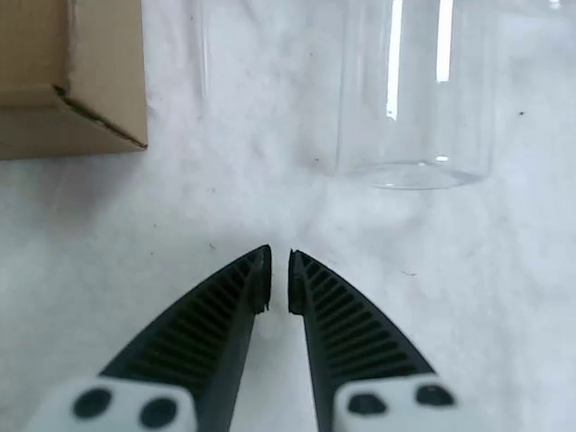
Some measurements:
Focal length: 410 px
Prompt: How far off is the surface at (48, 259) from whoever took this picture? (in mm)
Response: 154 mm

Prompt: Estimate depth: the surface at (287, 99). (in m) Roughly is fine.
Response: 0.16 m

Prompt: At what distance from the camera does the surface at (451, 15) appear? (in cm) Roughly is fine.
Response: 15 cm

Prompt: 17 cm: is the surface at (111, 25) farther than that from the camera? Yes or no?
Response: no

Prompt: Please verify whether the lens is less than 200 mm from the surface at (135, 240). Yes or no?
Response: yes

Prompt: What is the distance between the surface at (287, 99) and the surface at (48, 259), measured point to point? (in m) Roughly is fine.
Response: 0.11 m

